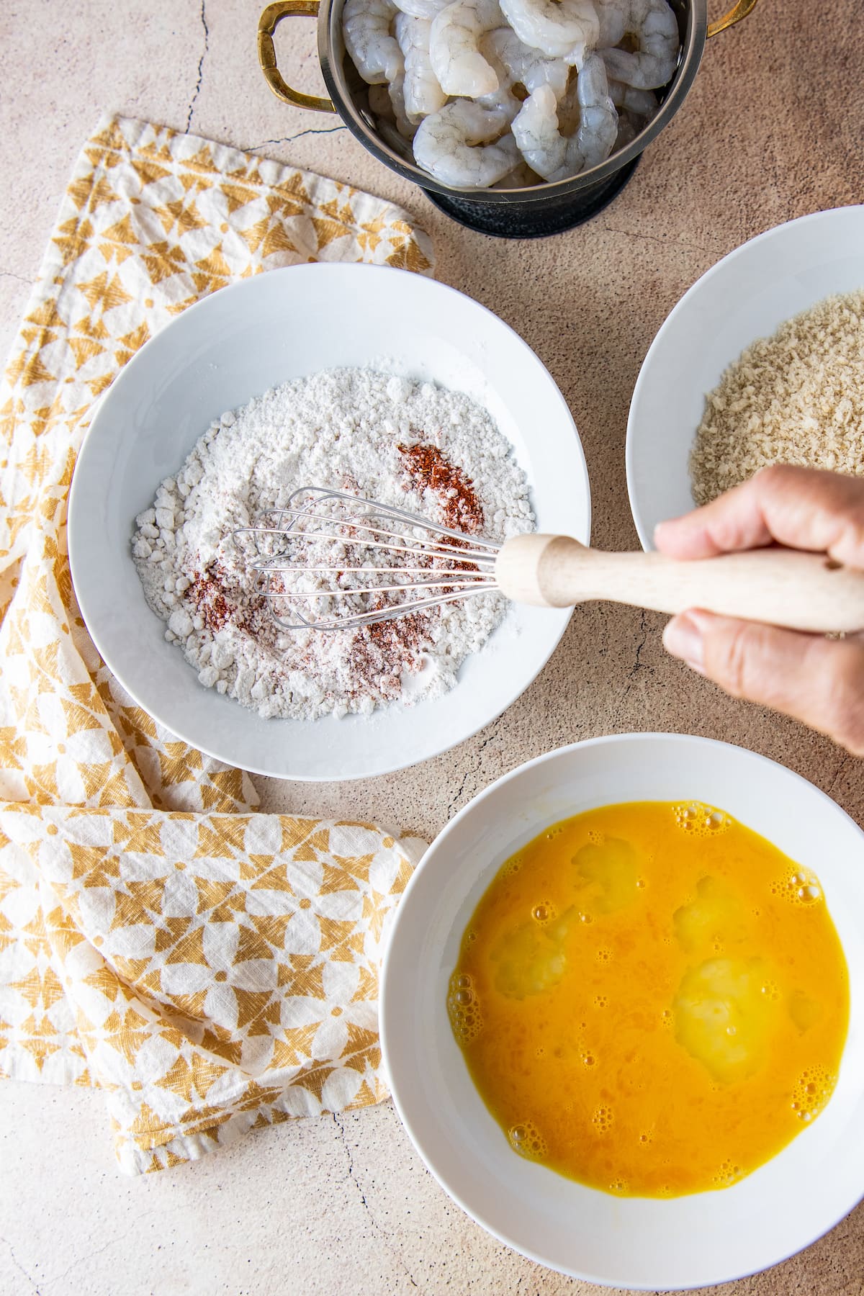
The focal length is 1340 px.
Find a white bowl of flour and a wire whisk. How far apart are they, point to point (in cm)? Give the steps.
White bowl of flour: pixel (345, 428), depth ≈ 53.7 cm
Wire whisk: pixel (361, 561), depth ≈ 53.2 cm
Difference in the image plane ≈ 5.4 cm
Depth difference = 53.7 - 53.2 = 0.5 cm
Distance = √(difference in the image plane² + depth difference²) = √(5.4² + 0.5²) = 5.4 cm
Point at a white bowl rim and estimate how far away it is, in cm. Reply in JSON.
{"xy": [395, 756], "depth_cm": 52.8}
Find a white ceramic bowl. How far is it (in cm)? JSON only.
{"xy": [248, 369], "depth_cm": 55.8}
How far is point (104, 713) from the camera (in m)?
0.557
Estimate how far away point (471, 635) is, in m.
0.531
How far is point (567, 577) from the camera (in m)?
0.415
